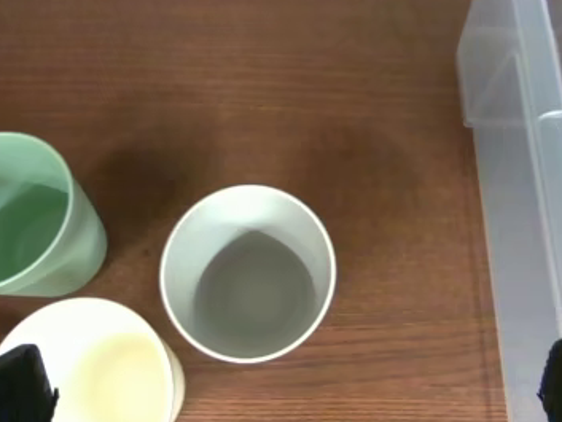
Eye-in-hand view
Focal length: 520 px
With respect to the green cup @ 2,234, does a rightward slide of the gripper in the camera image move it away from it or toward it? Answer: Away from it.
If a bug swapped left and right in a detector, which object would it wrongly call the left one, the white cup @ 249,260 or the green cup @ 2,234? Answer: The white cup.
